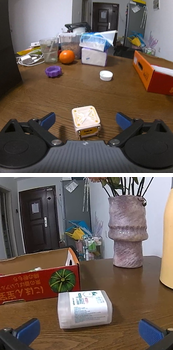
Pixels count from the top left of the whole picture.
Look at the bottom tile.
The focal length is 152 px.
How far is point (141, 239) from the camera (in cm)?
43.3
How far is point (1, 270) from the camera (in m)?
0.481
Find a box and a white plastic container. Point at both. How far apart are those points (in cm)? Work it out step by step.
Box: at (18, 292), depth ~ 30.5 cm
White plastic container: at (84, 309), depth ~ 21.5 cm
Gap across the image ~ 15.0 cm
Depth gap = 30.5 - 21.5 = 9.0 cm
Distance = sqrt(gap across the image**2 + depth gap**2) = sqrt(15.0**2 + 9.0**2) = 17.5 cm
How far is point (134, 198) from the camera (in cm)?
38.0
